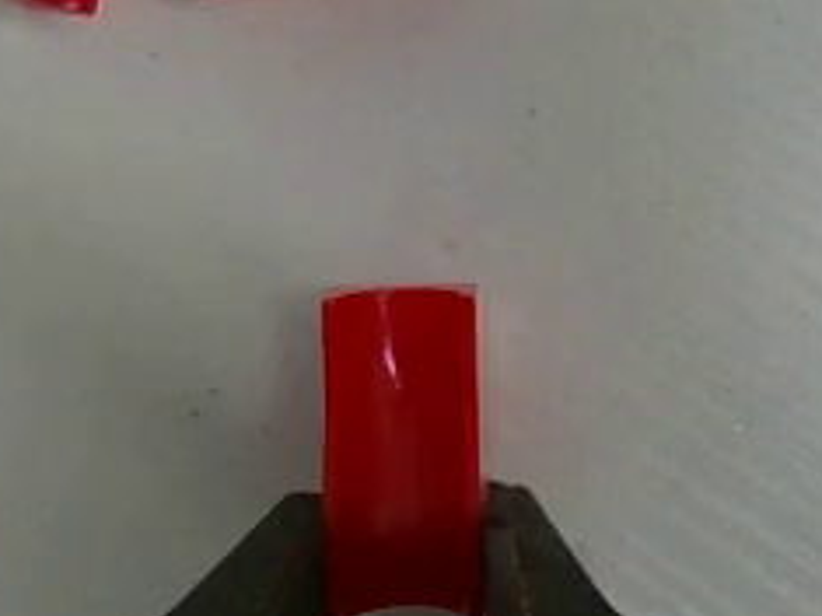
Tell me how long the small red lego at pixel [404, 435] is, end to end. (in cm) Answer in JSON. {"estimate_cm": 3.3}
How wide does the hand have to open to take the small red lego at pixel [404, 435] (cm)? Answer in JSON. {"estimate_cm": 1.6}
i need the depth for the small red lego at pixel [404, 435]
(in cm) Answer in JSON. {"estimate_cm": 14.5}
